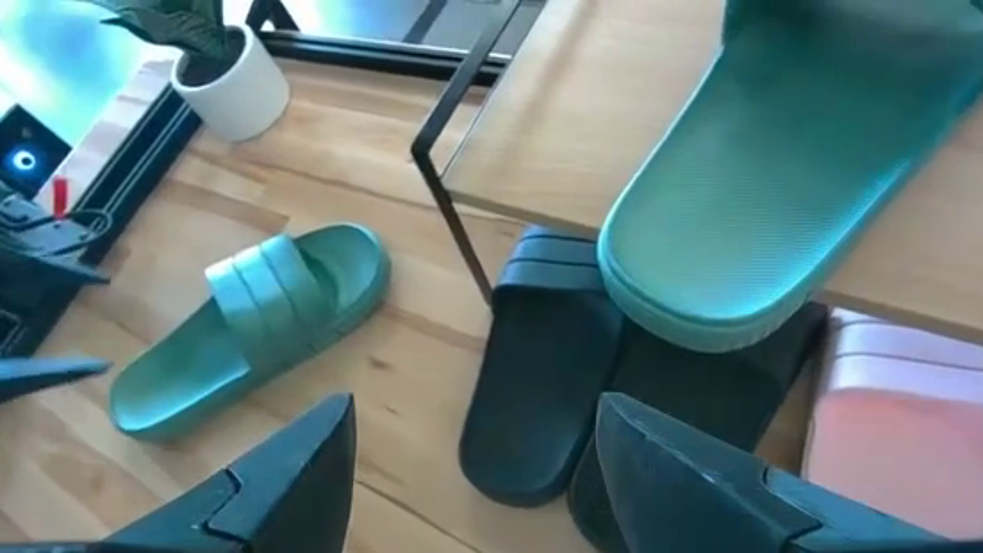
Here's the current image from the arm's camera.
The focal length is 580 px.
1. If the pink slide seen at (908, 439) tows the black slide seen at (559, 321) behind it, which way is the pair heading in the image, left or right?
right
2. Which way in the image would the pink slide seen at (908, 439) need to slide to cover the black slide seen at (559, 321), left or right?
left
